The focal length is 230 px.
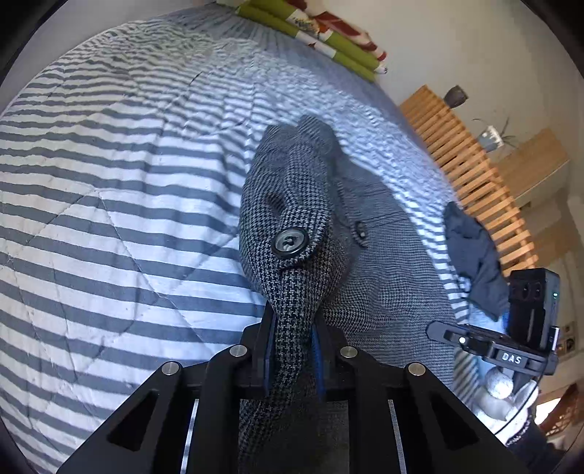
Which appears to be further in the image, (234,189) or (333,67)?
(333,67)

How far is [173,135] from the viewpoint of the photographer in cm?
21.8

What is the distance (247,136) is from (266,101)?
0.13 m

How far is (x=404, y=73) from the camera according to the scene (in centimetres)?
123.8

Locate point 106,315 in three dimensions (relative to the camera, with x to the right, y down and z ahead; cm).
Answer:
(-14.6, 5.4, 12.3)

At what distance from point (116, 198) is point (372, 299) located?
0.853ft

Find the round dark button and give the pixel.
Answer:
(289, 242)

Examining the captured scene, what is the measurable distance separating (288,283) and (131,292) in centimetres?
13.2

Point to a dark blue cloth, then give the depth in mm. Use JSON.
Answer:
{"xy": [474, 251], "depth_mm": 457}

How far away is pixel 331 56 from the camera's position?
0.97m

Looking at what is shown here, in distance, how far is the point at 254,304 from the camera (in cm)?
19.4

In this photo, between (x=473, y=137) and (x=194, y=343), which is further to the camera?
(x=473, y=137)

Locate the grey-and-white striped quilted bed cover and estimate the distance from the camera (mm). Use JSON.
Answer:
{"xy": [109, 218], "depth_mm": 150}

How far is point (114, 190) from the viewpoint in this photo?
0.16 metres

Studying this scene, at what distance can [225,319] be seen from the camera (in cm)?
17.4

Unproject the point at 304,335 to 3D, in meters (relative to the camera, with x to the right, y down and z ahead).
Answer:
(0.004, 0.043, 0.101)

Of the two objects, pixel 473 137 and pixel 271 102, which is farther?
pixel 473 137

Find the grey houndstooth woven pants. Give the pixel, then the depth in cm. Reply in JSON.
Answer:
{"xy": [383, 263], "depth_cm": 23.5}

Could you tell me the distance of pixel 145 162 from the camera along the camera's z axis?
0.613 ft

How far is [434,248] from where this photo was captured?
44.0 centimetres
